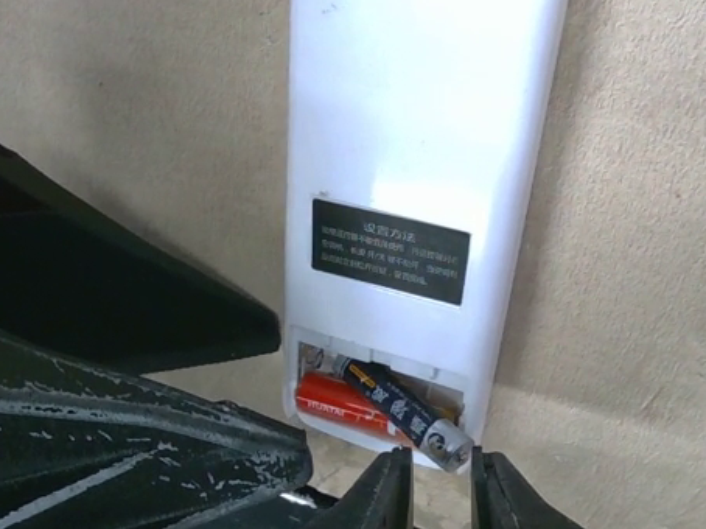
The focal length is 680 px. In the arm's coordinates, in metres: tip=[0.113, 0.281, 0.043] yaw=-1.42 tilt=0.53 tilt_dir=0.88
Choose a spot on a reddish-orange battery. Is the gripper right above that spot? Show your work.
Reddish-orange battery: pixel (330, 399)
Spot straight below the gripper: (464, 430)
Error right in the picture ≈ -0.037 m
Error up in the picture ≈ 0.000 m
Picture right, in the arm's axes = (cos(yaw), sin(yaw)) = (cos(-1.42), sin(-1.42)) = (0.150, -0.989)
Picture up, in the arm's axes = (-sin(yaw), cos(yaw)) = (0.989, 0.150)
Move = error right × picture right + error up × picture up = -0.037 × (0.150, -0.989) + 0.000 × (0.989, 0.150) = (-0.006, 0.037) m
Target = tip + move = (0.113, 0.281) + (-0.006, 0.037) = (0.107, 0.318) m
Distance to move = √((-0.006)² + 0.037²) = 0.037 m
Lined up (within 0.02 m)? 0.037 ≥ 0.02, so no
